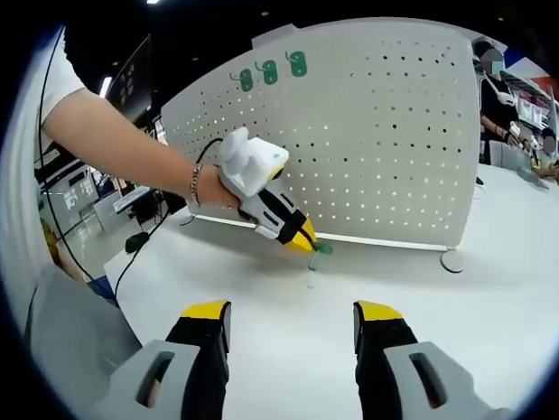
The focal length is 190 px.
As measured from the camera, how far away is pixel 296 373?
0.148 m

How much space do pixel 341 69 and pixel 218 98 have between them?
248 mm

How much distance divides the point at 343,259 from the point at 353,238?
55mm

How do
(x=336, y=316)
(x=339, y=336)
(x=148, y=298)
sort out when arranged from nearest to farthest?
(x=339, y=336)
(x=336, y=316)
(x=148, y=298)

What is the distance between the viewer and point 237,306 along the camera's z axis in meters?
0.251

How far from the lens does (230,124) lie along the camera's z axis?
1.138 ft

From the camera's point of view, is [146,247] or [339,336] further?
[146,247]

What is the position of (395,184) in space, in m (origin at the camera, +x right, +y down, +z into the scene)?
(0.175, -0.040, 0.252)

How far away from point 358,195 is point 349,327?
0.657 feet

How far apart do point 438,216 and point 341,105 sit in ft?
0.761

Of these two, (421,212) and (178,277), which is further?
(178,277)

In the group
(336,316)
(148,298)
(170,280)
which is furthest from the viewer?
(170,280)

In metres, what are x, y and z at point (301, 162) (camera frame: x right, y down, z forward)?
(0.036, -0.081, 0.315)

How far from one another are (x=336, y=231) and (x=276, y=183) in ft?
0.480

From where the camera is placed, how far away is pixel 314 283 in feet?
0.878

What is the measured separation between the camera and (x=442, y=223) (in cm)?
23.0

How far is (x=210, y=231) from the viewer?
1.574 feet

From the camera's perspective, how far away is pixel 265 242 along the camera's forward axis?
1.278ft

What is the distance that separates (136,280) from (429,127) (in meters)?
0.622

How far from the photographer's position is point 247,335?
0.670 ft

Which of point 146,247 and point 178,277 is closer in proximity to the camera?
point 178,277

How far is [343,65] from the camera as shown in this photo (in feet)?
0.666

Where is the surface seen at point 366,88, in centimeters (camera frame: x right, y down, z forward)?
(11.7, -17.1, 20.6)
